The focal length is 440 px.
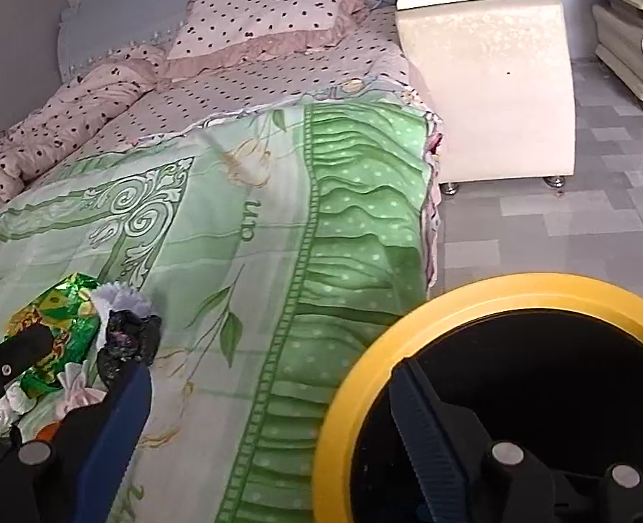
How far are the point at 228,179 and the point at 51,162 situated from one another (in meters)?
1.10

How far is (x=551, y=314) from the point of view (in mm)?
305

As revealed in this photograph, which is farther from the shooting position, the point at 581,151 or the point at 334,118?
the point at 581,151

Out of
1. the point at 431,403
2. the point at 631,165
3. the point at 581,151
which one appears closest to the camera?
the point at 431,403

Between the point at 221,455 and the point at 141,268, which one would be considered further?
the point at 141,268

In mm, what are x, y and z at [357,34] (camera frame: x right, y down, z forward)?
(137, -765, 1353)

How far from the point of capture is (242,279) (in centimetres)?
45.2

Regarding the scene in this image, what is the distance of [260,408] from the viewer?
32.8cm

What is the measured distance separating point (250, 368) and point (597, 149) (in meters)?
1.49

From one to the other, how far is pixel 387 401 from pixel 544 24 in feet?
3.54

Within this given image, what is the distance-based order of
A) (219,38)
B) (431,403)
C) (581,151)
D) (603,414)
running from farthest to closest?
(219,38) > (581,151) > (603,414) > (431,403)

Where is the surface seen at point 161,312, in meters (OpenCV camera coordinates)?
(-0.174, 0.056, 0.458)

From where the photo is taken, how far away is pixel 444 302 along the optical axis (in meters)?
0.32

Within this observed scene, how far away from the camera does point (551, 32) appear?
0.92m

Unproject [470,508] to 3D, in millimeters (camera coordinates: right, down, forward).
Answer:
(29, 45, 69)

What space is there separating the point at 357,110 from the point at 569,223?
84.1 cm

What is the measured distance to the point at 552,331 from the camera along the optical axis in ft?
1.00

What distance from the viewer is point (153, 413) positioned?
0.35 metres

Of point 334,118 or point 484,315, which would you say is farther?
point 334,118

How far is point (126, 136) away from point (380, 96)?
0.84 m

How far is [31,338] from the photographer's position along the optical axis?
0.19 meters

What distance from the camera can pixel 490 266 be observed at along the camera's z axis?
1076mm

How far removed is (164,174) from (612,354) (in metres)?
0.66
